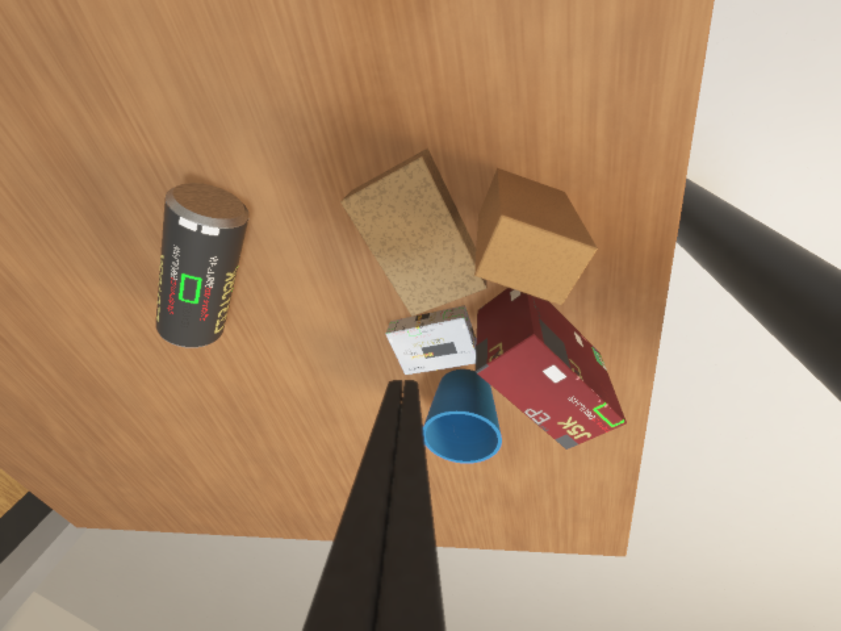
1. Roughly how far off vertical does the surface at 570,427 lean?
90 degrees
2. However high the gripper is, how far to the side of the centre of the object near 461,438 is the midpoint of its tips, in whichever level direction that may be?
17 cm
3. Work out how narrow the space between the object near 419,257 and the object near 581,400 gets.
2 cm
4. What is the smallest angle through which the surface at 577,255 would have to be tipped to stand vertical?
90 degrees
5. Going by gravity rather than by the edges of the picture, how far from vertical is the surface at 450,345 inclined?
90 degrees
